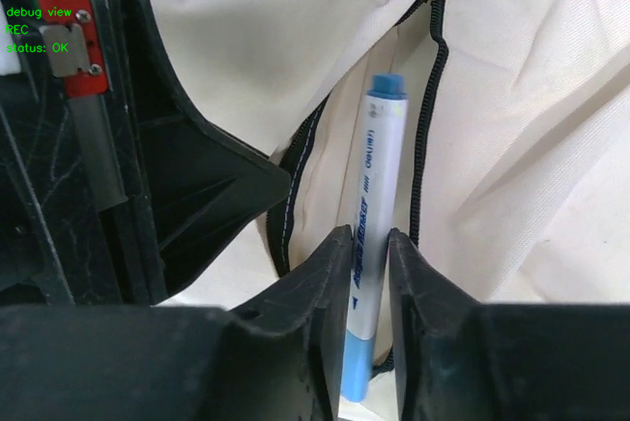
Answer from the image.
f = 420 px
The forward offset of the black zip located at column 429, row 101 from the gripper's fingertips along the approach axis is 5.5 cm.
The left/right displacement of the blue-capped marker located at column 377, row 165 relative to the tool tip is 0.4 cm to the right.
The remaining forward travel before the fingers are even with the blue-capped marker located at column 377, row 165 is 0.9 cm.
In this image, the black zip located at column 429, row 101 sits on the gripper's right.
